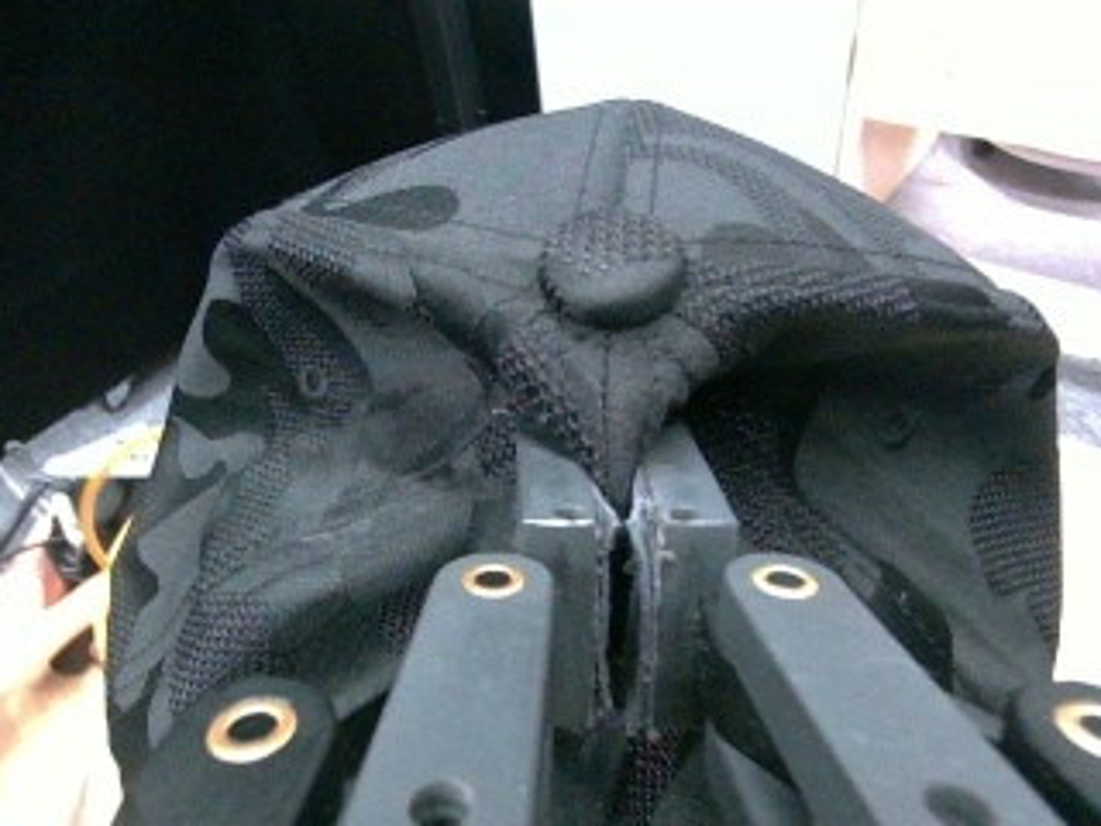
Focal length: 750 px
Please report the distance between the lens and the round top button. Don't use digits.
ten centimetres
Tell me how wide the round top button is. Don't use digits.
two centimetres
